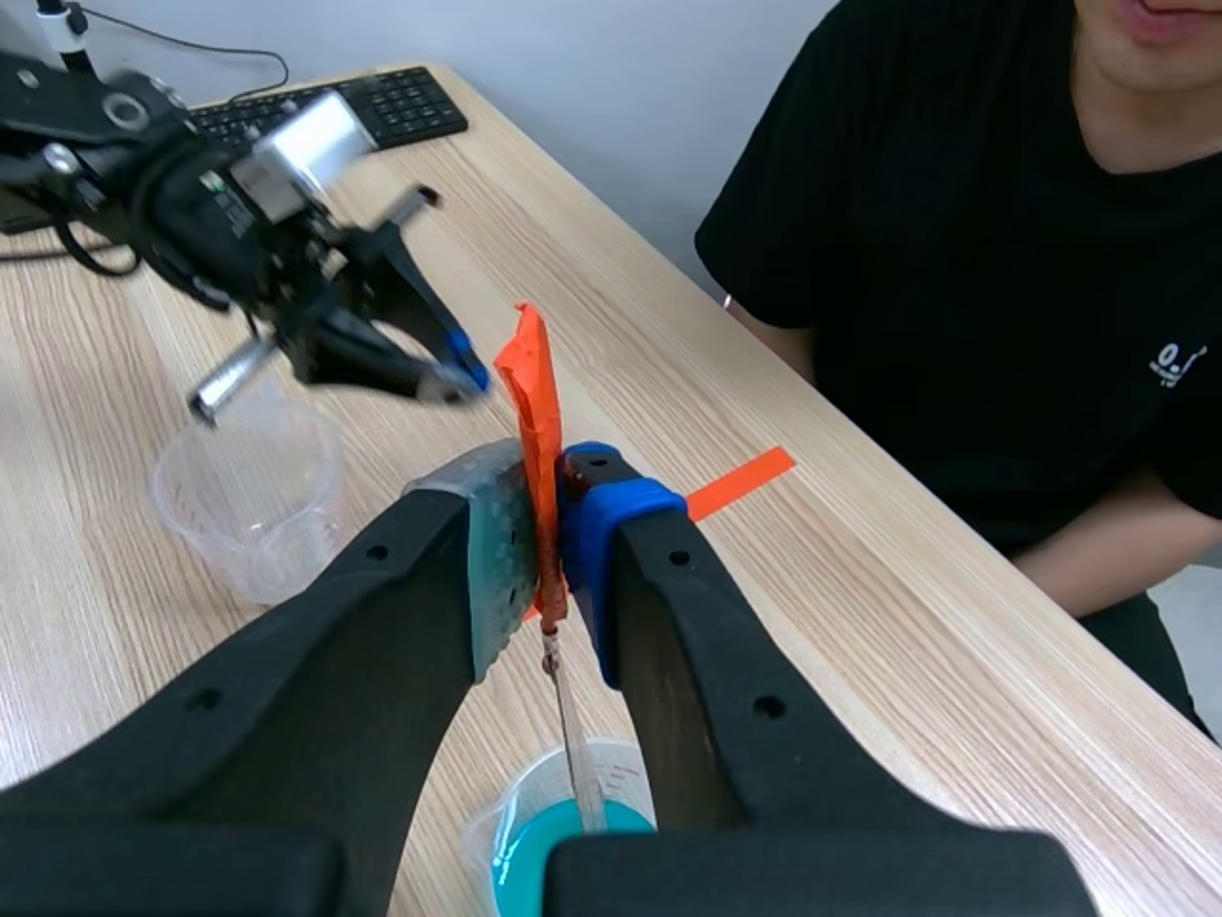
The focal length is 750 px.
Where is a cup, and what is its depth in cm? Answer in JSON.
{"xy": [249, 488], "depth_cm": 45.9}
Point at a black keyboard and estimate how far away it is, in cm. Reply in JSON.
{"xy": [401, 106], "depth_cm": 76.3}
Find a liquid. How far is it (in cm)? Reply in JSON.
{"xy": [520, 864], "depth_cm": 31.5}
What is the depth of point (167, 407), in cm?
51.4
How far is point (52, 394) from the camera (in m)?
0.513
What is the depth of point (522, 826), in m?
0.322
